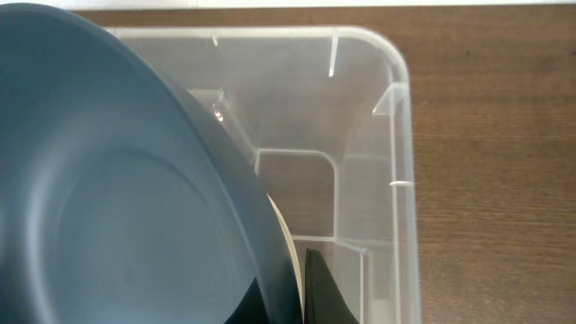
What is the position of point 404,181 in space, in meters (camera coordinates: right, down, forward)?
(0.047, 0.008, 0.115)

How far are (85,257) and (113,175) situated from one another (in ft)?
0.162

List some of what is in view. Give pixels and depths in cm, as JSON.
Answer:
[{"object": "blue bowl", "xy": [107, 180], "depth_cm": 14.4}]

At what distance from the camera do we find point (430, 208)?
242 mm

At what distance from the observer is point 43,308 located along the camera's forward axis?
0.515 ft

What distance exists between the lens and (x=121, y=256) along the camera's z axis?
0.479 feet

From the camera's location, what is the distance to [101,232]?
5.84 inches

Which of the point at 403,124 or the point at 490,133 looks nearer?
the point at 403,124

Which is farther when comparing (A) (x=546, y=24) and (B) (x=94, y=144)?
(A) (x=546, y=24)

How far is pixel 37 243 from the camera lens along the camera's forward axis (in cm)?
15.7

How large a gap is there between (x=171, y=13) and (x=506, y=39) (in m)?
0.348

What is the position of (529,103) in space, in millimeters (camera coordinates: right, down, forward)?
(223, -52, 264)

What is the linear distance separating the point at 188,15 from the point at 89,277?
27.6cm

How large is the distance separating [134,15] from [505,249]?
1.394ft

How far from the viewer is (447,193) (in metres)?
0.244

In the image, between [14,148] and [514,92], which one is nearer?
[14,148]

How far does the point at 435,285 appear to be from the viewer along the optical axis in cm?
22.4

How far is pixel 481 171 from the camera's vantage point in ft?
0.814
